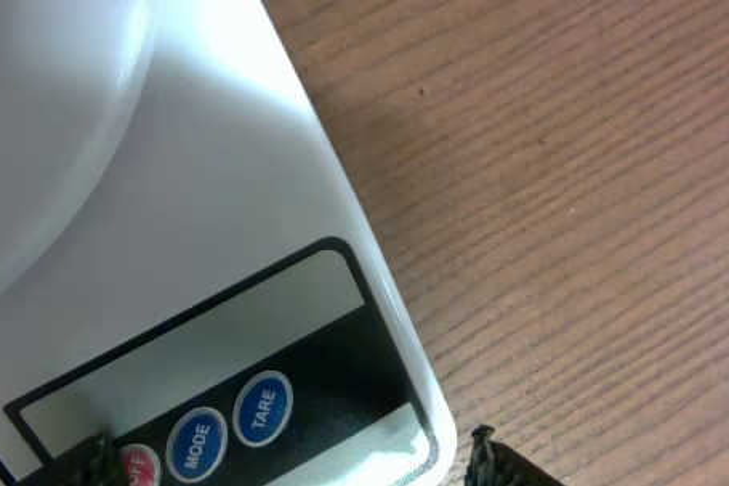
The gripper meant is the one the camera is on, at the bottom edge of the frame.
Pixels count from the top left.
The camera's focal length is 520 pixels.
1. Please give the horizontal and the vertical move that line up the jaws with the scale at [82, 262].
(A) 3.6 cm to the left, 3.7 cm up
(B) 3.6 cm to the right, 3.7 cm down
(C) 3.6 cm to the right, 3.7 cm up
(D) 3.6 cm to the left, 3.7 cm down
A
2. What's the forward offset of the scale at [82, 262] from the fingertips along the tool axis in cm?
1.1 cm
